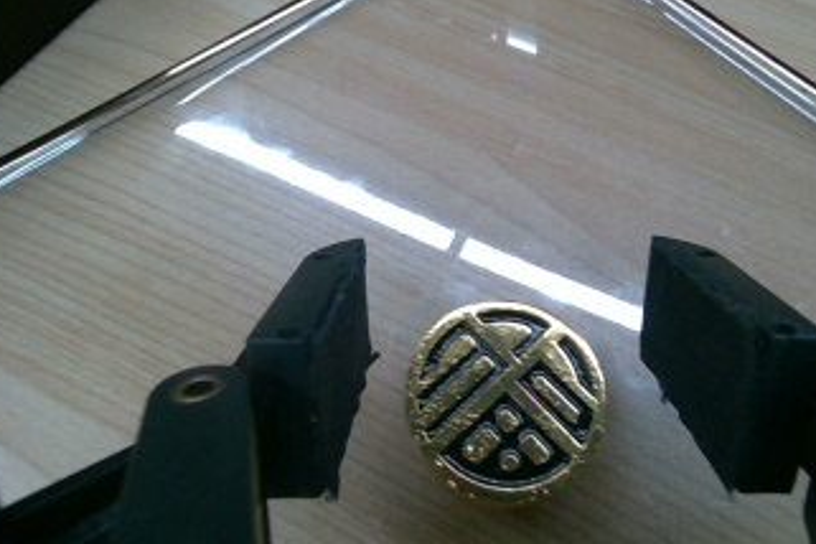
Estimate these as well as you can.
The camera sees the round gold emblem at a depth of 106 mm.
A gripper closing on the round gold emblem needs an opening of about 37 mm.
